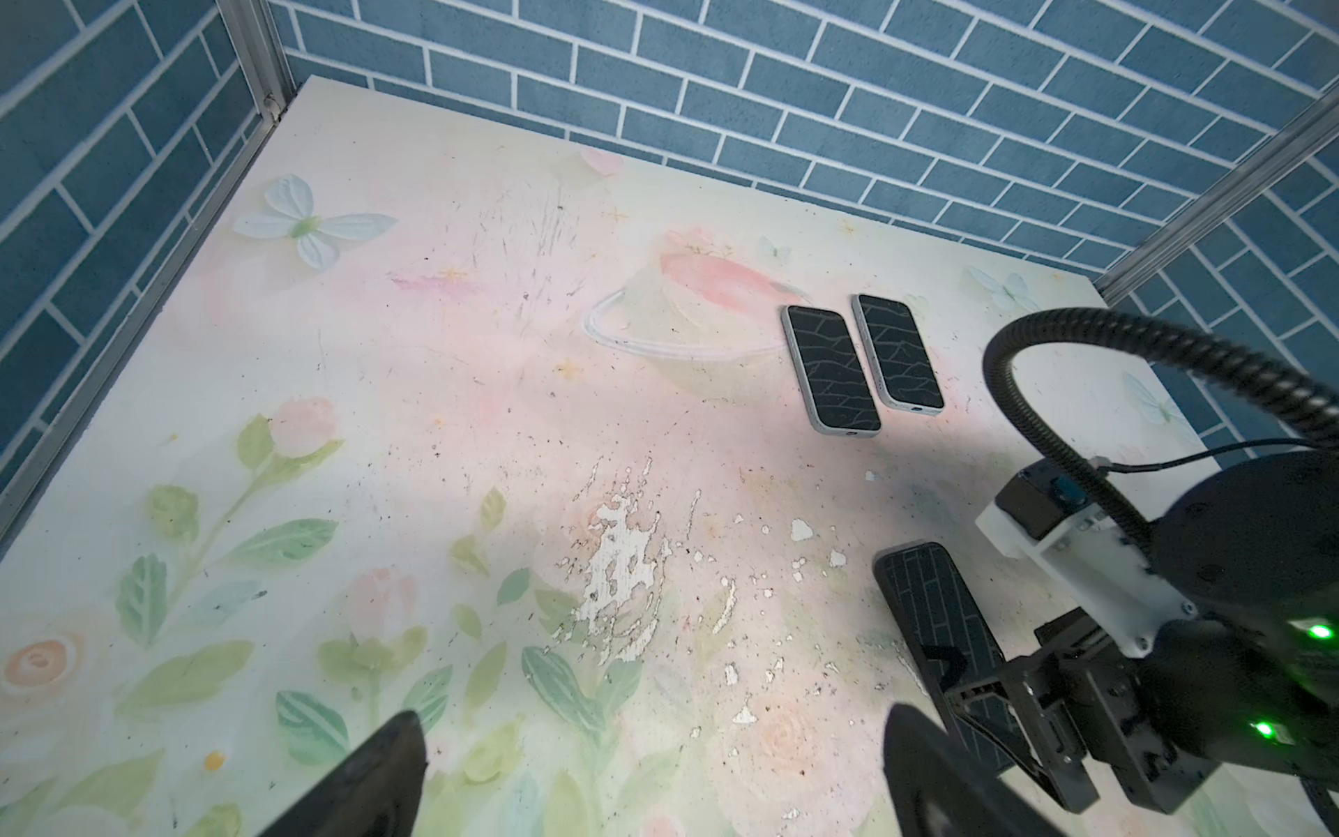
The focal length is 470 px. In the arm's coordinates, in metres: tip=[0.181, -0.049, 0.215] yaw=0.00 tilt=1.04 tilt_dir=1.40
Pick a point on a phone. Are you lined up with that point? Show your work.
Phone: at (839, 402)
Spot straight below the gripper: (546, 754)
Error right in the picture: about 0.249 m
Error up in the picture: about 0.270 m
Picture right, in the arm's axes = (cos(yaw), sin(yaw)) = (cos(0.00), sin(0.00)) = (1.000, 0.000)
Picture up, in the arm's axes = (-sin(yaw), cos(yaw)) = (0.000, 1.000)
Move = error right * picture right + error up * picture up = 0.249 * (1.000, 0.000) + 0.270 * (0.000, 1.000) = (0.249, 0.270) m
Target = tip + move = (0.181, -0.049) + (0.249, 0.270) = (0.430, 0.221) m
Distance to move = sqrt(0.249^2 + 0.270^2) = 0.367 m
Lined up (within 0.02 m)? 0.367 >= 0.02, so no
